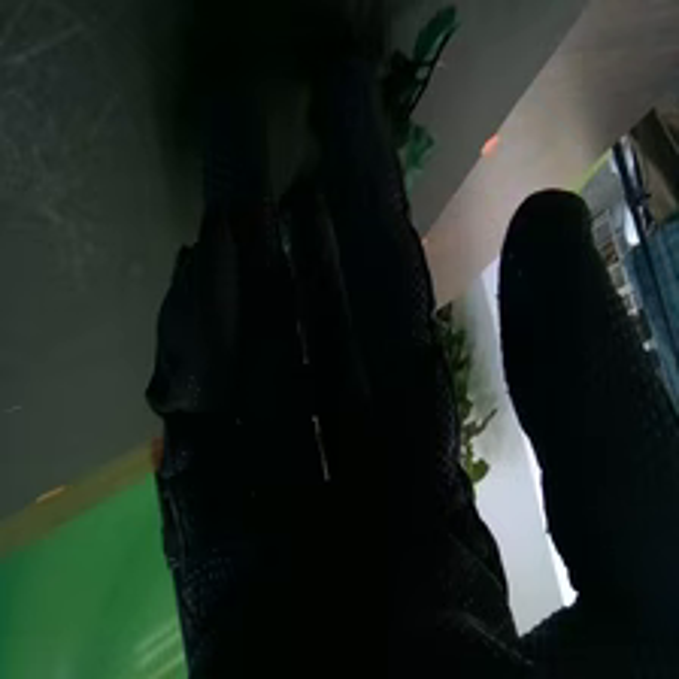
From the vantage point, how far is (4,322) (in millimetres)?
134

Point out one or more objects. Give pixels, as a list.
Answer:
- green sprig (416, 153)
